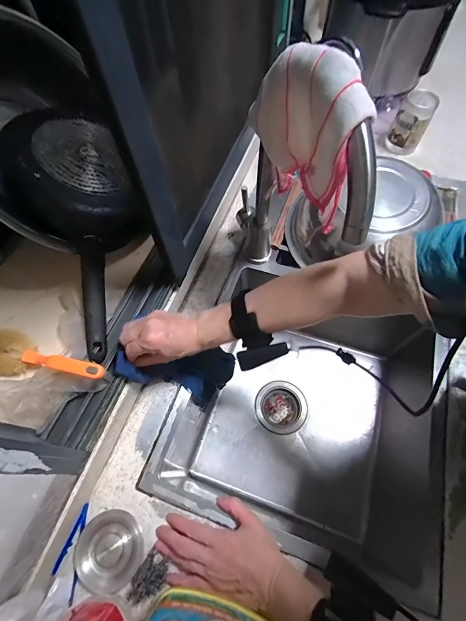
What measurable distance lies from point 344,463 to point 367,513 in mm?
85

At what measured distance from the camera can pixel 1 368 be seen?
0.464 metres

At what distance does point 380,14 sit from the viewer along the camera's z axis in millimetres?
696

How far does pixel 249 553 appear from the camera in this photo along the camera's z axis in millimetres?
369

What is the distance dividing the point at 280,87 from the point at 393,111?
0.706 meters

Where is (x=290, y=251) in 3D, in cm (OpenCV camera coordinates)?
(11.6, -11.9, 63.0)

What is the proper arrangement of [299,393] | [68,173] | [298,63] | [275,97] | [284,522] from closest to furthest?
[298,63], [275,97], [68,173], [284,522], [299,393]

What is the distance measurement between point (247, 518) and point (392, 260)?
1.160ft

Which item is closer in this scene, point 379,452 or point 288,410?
point 379,452

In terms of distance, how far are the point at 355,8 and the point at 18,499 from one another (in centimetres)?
117.5

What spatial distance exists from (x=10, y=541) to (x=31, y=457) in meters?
0.223

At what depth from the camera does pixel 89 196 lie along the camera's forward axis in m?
0.478

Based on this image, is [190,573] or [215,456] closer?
[190,573]

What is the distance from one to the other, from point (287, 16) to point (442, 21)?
389mm

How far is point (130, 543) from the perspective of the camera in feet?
1.321

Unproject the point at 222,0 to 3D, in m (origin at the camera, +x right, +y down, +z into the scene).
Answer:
(-0.016, -0.473, 0.477)

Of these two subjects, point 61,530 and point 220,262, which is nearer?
point 61,530

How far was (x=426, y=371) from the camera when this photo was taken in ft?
2.086

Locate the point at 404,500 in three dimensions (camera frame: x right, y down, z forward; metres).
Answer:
(0.307, 0.340, 0.560)

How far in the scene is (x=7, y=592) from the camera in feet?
1.041

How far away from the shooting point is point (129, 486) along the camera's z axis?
43.7 centimetres

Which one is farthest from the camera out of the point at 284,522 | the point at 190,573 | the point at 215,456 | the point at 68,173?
the point at 215,456

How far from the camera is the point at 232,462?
0.621m
